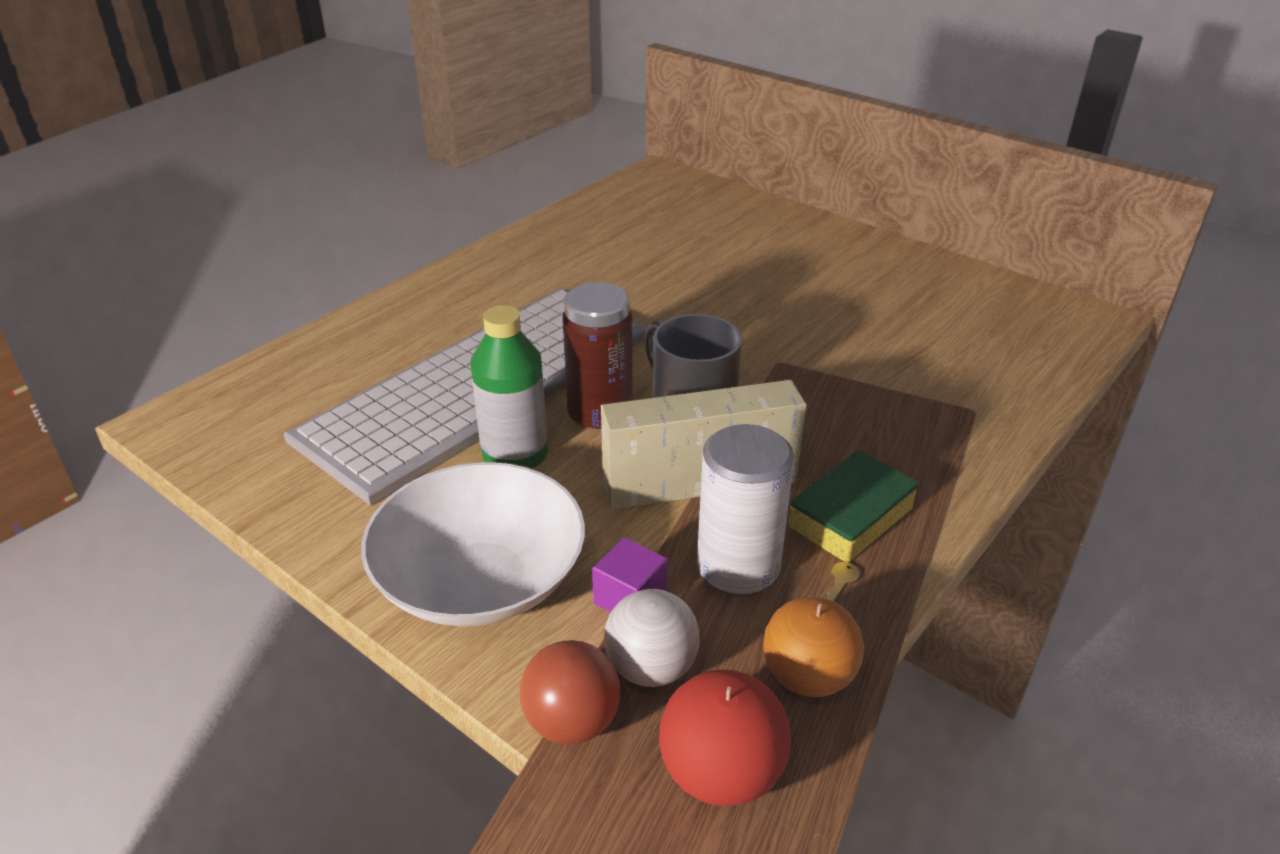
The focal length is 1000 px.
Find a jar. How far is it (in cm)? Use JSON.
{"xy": [597, 350], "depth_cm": 87.7}
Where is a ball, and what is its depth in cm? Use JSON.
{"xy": [569, 692], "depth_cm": 62.6}
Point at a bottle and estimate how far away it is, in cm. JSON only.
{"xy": [509, 392], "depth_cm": 83.4}
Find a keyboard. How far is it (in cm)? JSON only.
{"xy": [422, 411], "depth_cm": 93.5}
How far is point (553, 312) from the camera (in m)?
1.07
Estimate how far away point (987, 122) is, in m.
3.05
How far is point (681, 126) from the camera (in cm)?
139.3
